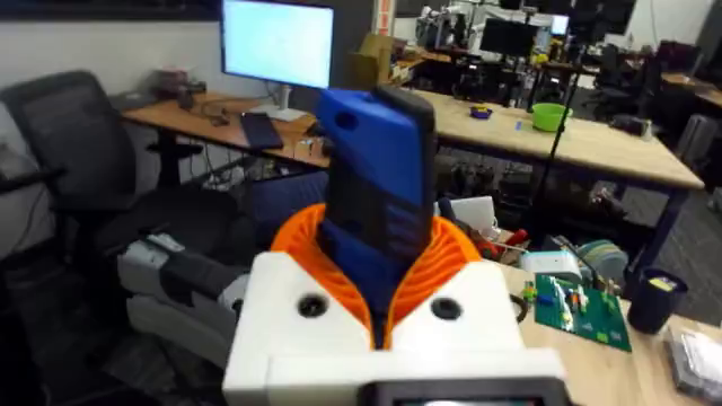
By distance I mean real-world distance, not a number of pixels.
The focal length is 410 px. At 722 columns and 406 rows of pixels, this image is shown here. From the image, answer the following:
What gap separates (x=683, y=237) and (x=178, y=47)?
377.7 centimetres

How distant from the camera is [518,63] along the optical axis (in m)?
4.753

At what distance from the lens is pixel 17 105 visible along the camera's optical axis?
1430 mm

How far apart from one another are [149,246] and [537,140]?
216.1 cm

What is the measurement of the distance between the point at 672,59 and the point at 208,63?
5.833 metres

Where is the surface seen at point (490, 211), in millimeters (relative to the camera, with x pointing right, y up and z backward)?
(350, -41, -1165)

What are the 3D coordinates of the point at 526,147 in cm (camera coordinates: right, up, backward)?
(82.7, 25.8, -213.1)

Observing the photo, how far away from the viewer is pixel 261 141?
1.717 m

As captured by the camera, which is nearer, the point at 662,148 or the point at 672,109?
the point at 662,148

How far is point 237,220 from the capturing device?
72.87 inches

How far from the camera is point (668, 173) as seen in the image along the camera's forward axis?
77.54 inches

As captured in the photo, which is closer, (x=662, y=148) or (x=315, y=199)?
(x=315, y=199)

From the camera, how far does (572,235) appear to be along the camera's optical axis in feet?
7.075

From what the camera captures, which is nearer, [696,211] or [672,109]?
[696,211]

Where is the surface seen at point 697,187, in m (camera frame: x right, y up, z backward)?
(1.514, 0.043, -1.879)

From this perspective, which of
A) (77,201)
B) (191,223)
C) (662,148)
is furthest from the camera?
(662,148)

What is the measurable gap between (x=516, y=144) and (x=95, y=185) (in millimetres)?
1949

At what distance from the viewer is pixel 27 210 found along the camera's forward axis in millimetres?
2033

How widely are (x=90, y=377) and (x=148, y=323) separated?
1.429m

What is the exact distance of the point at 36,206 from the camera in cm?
207.3

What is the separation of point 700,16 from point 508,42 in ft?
9.240

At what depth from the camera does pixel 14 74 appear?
5.699ft

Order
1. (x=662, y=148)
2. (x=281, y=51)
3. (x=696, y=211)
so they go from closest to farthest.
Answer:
(x=281, y=51)
(x=662, y=148)
(x=696, y=211)
